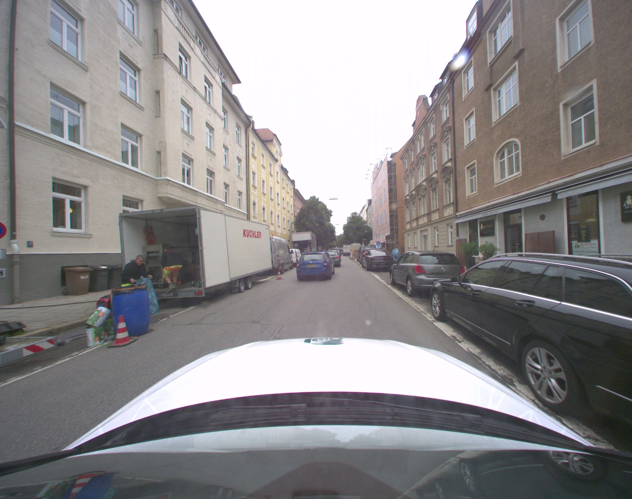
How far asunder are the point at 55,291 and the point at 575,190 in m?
19.3

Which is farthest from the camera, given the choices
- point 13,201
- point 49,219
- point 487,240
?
point 487,240

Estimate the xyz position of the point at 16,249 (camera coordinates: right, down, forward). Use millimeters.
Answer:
(-9959, 35, 7745)

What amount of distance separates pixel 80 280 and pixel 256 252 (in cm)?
662

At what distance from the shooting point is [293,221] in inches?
2096

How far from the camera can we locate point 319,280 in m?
11.4

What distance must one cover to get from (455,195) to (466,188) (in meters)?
1.52

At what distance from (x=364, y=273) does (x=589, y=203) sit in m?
9.82

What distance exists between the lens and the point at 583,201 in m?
9.05

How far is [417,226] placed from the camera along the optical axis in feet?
87.3

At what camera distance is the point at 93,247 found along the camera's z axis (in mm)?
10223

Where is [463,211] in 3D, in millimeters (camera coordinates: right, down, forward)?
(10071, -2527, 16696)

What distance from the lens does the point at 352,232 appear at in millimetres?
60994

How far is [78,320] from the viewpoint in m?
5.82

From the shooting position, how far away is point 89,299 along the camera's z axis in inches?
331

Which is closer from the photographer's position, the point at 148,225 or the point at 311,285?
the point at 148,225

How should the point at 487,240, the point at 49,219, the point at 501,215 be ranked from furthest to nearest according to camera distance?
the point at 487,240, the point at 501,215, the point at 49,219

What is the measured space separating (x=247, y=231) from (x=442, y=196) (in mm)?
17413

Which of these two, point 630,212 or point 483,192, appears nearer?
point 630,212

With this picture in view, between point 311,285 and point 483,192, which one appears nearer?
point 311,285

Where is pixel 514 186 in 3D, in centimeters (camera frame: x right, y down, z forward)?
(975, -305, 1186)

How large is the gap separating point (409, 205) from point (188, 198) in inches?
974

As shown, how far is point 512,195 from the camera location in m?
11.8
